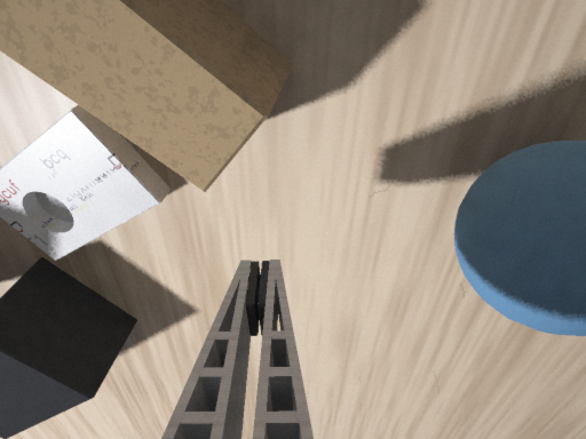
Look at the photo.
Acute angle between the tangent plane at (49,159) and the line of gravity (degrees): 90
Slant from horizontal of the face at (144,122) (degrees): 0
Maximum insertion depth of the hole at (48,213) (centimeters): 0.7
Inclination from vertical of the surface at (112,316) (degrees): 0
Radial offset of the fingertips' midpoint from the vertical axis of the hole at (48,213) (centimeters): 8.7
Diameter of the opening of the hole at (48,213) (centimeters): 1.9
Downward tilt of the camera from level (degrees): 51
